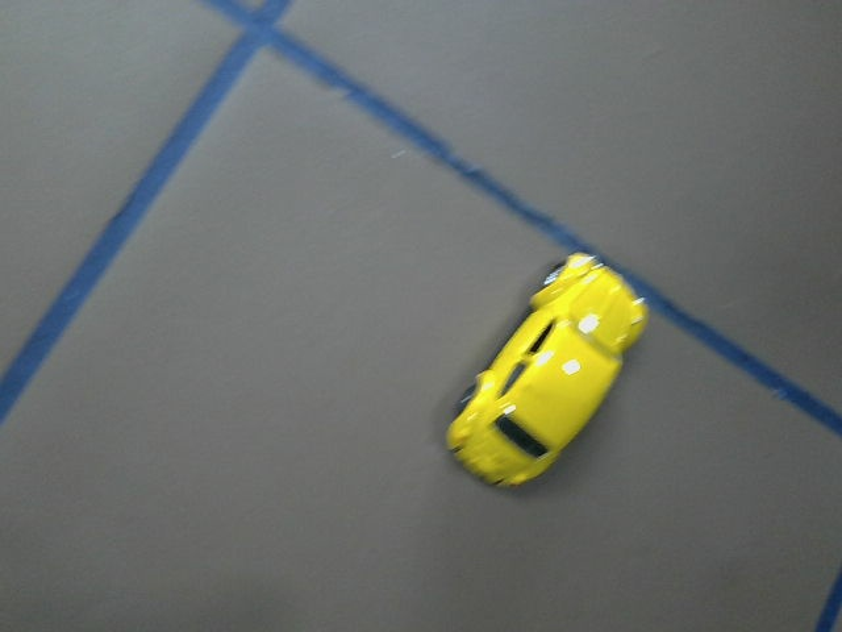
> Is the car's width bigger than 20 mm?
Yes
> From the camera, how far is the car? Answer in millimeters.
252 mm
> How long is the car from one end to the other? Answer in millimeters.
108 mm
